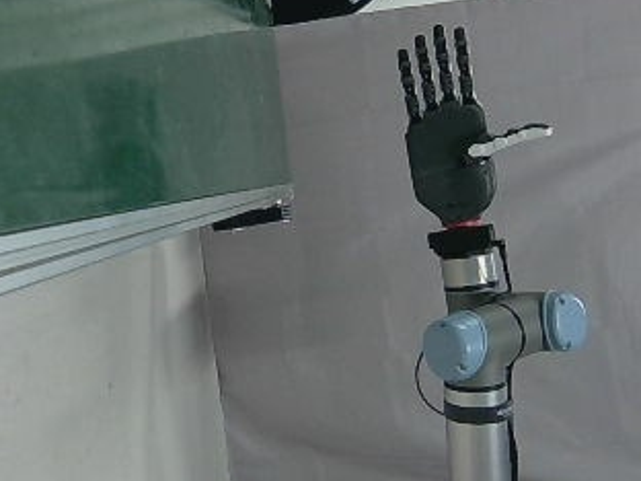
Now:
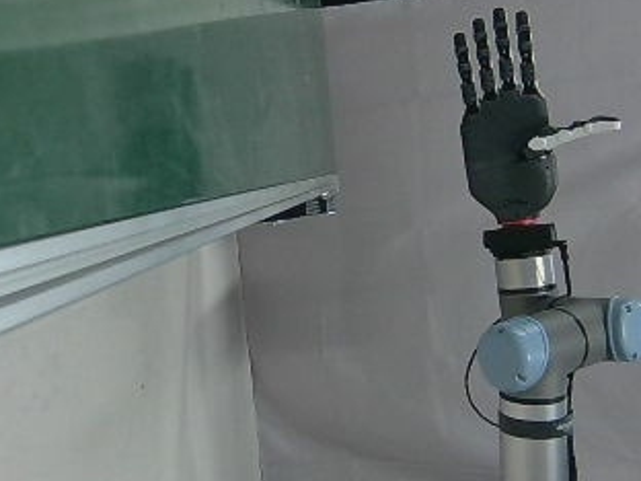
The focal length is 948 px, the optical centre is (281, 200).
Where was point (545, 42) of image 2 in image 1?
[482, 55]
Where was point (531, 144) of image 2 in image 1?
[470, 151]
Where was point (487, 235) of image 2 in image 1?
[432, 236]
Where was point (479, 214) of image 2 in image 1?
[426, 218]
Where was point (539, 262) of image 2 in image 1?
[481, 260]
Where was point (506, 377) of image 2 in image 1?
[448, 367]
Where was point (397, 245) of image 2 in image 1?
[353, 250]
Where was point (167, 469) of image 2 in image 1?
[135, 464]
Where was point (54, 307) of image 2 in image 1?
[15, 286]
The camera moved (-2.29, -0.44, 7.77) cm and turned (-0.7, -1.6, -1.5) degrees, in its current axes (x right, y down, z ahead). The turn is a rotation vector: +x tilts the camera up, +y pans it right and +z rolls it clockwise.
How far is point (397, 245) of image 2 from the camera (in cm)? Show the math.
Same point in image 1: (353, 250)
Lens distortion: small
Corrected for the turn = (353, 250) rotated by (0.7, 1.6, 1.5) degrees = (378, 241)
Disparity in x = 378 − 397 = -19 px
Pixels from centre = 378 − 281 = 97 px
Depth = (focal length × move right − pixels from centre × move ahead) ÷ disparity = (948 × (-2.29) − 97 × 7.77) ÷ (-19) = (-2170.92 − 753.69) ÷ (-19) = -2924.61 ÷ (-19) = 153.9 cm
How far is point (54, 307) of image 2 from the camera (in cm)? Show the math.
Same point in image 1: (15, 286)
Lens distortion: small
Corrected for the turn = (15, 286) rotated by (0.7, 1.6, 1.5) degrees = (42, 267)
Disparity in y = 267 − 307 = -40 px
Pixels from centre = 267 − 200 = 67 px
Depth = (focal length × move down − pixels from centre × move ahead) ÷ disparity = (948 × (-0.44) − 67 × 7.77) ÷ (-40) = (-417.12 − 520.59) ÷ (-40) = -937.71 ÷ (-40) = 23.4 cm
